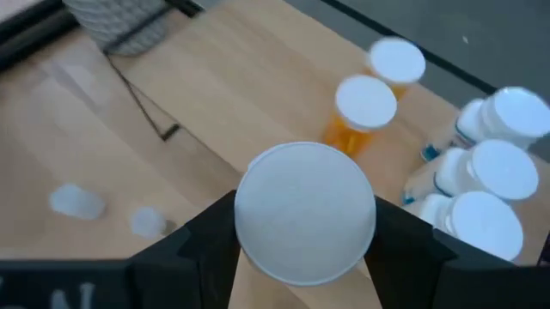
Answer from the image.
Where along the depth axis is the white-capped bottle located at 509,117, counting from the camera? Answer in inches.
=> It's roughly 7.5 inches from the lens.
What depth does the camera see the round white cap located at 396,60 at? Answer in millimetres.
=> Maybe 222 millimetres.
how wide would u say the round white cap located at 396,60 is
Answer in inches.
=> 1.8 inches
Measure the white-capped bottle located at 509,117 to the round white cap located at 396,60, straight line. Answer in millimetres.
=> 87 millimetres or so.
